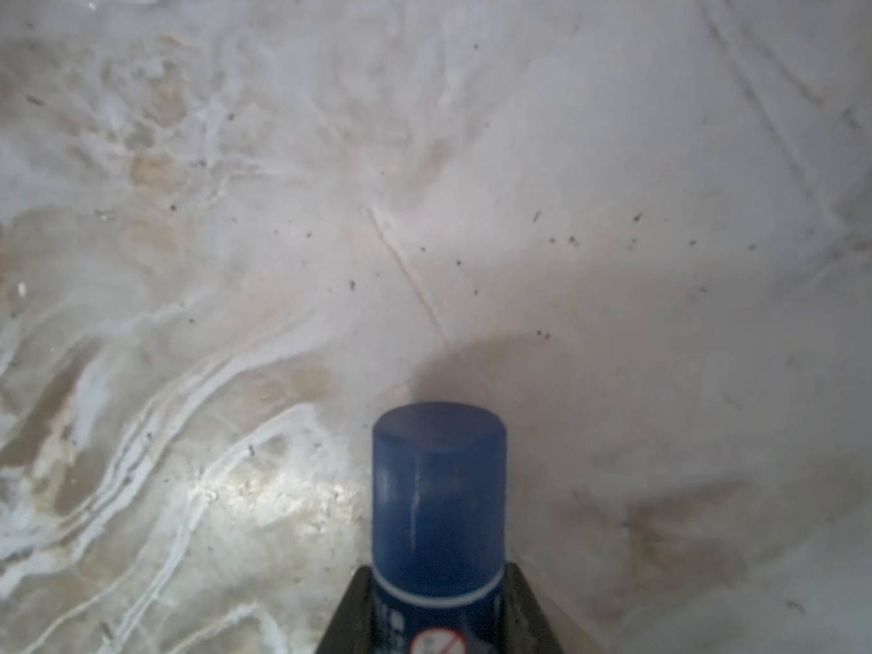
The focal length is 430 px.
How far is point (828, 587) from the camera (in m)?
0.09
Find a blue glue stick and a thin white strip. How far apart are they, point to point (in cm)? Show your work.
Blue glue stick: at (440, 442), depth ≈ 7.3 cm
Thin white strip: at (427, 602), depth ≈ 7.3 cm
Gap across the image ≈ 2.5 cm
Depth gap = 7.3 - 7.3 = 0.0 cm
Straight-line distance = √(gap across the image² + depth gap²) = √(2.5² + 0.0²) = 2.5 cm
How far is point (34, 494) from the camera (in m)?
0.11
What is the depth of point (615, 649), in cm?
9.7
